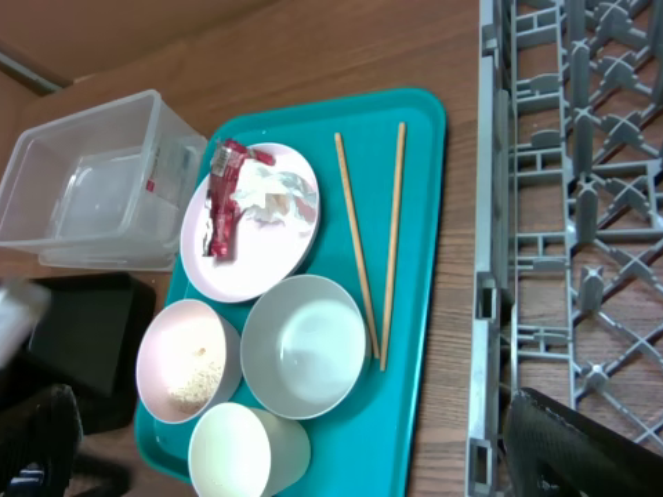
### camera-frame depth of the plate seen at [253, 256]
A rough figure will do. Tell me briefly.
Its depth is about 485 mm.

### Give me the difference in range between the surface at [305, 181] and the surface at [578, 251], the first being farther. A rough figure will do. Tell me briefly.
I'd say 115 mm.

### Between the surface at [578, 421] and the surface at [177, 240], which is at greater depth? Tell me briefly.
The surface at [177, 240] is further away.

